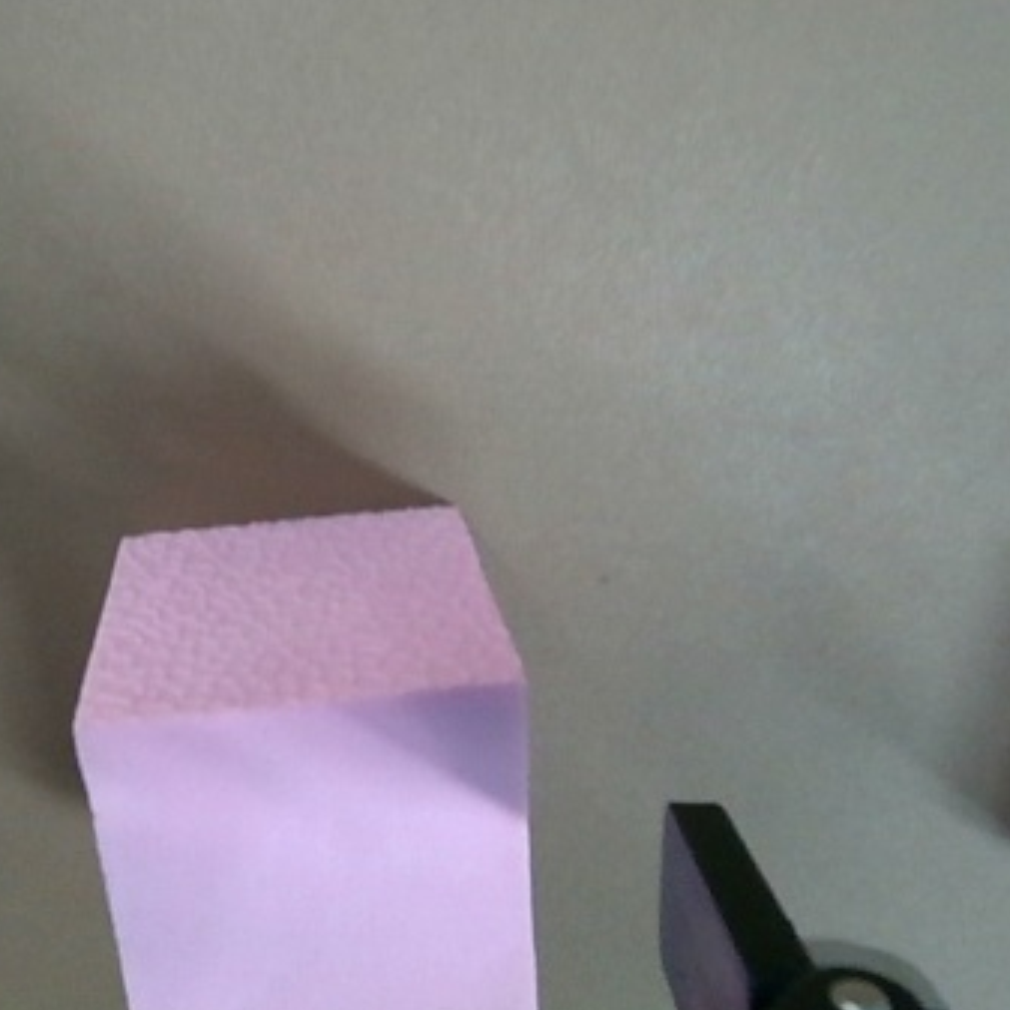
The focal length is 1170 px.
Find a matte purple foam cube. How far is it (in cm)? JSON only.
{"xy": [304, 693], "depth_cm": 14.3}
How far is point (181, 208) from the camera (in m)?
0.185
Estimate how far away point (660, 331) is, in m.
0.201
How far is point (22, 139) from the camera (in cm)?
17.9
